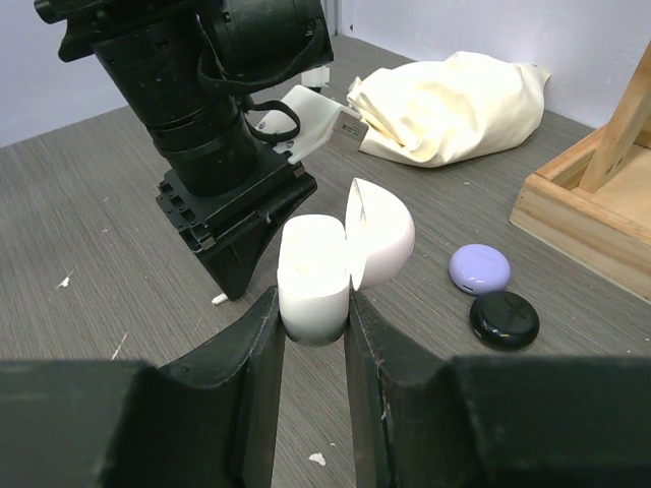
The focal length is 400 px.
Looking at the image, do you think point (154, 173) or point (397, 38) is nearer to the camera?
point (154, 173)

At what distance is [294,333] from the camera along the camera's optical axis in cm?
11.5

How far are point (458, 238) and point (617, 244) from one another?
0.124m

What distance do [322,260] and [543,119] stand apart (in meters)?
0.529

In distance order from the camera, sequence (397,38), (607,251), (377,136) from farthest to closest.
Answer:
(397,38), (377,136), (607,251)

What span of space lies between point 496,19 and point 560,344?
1.617ft

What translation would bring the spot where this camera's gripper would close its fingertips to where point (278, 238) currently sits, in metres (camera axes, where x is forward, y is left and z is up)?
(0.239, 0.038, 0.028)

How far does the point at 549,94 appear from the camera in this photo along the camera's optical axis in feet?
1.832

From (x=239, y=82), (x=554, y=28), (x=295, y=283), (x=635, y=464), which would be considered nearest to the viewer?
(x=635, y=464)

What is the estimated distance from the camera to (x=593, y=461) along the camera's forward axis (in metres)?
0.029

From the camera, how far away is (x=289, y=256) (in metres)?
0.116

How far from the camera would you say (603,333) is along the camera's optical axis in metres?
0.300

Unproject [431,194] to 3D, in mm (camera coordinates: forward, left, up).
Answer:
(426, -119, 57)

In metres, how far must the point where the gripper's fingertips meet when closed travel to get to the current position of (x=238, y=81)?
0.125

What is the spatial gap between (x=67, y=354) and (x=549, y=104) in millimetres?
649

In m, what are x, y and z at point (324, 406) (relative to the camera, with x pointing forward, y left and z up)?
(0.273, -0.003, -0.108)

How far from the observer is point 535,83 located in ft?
1.593

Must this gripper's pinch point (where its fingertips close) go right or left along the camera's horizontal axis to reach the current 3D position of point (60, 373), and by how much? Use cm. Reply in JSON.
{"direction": "left", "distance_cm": 2.0}

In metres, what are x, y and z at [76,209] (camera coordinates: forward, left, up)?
(0.438, 0.269, 0.043)

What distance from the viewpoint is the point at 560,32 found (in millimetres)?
514

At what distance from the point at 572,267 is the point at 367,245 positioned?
31.9 cm

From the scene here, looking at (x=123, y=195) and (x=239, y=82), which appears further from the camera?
(x=123, y=195)

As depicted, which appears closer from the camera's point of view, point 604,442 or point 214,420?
point 604,442

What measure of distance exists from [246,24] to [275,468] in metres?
0.250

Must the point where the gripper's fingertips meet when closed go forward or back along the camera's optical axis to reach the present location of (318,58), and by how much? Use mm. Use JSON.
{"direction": "forward", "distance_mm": 54}

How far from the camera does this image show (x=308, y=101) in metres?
0.288

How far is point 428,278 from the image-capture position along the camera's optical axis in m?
0.347
